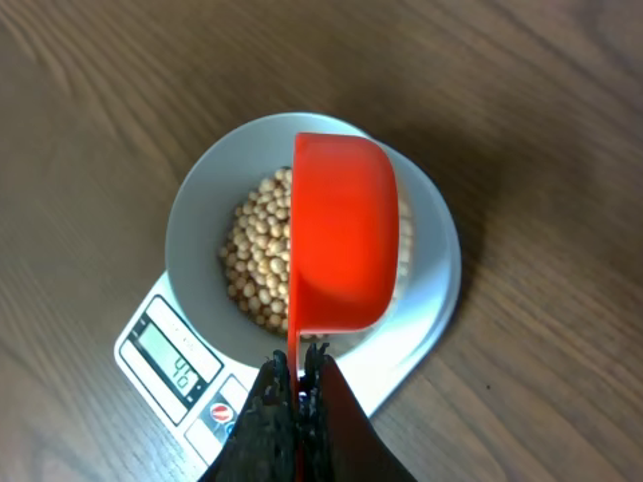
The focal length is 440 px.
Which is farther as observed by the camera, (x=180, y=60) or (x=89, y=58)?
(x=89, y=58)

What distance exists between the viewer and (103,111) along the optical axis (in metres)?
0.34

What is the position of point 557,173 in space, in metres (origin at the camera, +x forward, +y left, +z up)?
(0.250, -0.130, 0.037)

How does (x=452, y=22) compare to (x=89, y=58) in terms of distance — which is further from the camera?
(x=89, y=58)

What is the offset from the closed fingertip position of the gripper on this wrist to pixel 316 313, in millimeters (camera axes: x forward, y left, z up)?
(5, -7, 18)

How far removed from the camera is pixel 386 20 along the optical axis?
29.0 cm

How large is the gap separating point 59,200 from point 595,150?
1.238 feet

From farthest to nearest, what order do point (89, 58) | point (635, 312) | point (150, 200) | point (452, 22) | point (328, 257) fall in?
1. point (89, 58)
2. point (150, 200)
3. point (452, 22)
4. point (635, 312)
5. point (328, 257)

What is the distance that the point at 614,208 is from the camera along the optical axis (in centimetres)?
24.0

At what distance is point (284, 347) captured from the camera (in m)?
0.22

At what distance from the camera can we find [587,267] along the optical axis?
23.9 centimetres

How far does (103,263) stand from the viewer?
0.32 m

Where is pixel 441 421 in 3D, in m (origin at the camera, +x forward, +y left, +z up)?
(0.245, -0.066, -0.099)

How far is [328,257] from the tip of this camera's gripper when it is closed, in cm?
3.2

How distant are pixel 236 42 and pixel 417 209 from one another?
19.7cm

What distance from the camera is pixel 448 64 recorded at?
10.83 inches

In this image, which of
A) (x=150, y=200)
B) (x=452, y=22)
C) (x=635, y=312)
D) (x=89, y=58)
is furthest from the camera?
(x=89, y=58)

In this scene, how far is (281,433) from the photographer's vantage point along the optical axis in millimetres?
68

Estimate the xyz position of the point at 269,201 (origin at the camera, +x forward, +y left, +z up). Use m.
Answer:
(0.236, 0.028, 0.022)

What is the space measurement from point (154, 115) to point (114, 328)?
0.17 meters

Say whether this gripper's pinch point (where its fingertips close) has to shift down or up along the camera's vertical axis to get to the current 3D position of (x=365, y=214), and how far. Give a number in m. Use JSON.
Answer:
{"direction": "up", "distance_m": 0.040}

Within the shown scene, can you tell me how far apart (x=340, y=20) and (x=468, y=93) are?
0.10 metres

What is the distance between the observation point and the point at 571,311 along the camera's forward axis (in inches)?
9.37

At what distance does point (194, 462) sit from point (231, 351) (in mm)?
132

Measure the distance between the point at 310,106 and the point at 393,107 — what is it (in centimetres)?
5.6

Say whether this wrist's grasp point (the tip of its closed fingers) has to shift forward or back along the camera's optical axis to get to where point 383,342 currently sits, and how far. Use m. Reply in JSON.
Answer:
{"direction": "forward", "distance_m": 0.129}

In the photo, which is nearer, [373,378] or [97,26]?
[373,378]
